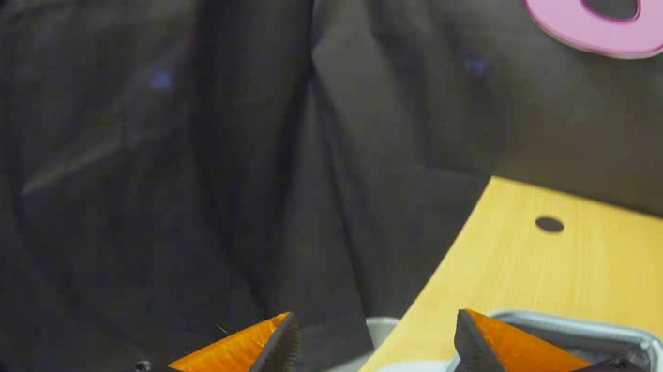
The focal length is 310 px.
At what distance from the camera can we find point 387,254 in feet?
2.631

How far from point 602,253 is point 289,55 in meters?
0.682

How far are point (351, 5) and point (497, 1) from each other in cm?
28.0

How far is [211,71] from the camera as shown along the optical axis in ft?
1.484

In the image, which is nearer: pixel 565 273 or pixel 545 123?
pixel 565 273

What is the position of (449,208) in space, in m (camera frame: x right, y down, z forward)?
(0.269, 0.058, 0.646)

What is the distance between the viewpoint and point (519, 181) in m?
0.521

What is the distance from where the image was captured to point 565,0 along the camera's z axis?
0.893 feet

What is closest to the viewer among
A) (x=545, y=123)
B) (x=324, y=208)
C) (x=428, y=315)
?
(x=428, y=315)

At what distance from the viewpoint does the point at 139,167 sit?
0.416 meters

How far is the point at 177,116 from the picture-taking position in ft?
1.437

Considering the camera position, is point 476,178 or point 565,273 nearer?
point 565,273

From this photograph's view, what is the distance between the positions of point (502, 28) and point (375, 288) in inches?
32.99

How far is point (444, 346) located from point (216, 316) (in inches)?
20.16

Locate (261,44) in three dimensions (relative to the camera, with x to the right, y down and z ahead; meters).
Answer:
(-0.140, -0.296, 0.492)

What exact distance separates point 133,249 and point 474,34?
725 mm

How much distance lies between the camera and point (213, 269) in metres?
0.551

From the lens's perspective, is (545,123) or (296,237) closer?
(545,123)

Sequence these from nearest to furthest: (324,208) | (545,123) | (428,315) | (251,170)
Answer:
(428,315) → (545,123) → (251,170) → (324,208)

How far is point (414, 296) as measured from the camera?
0.854m

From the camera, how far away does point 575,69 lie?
0.335 m

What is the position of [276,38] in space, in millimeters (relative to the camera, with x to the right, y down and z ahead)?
(-116, -317, 507)

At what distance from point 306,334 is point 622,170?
2.920 ft
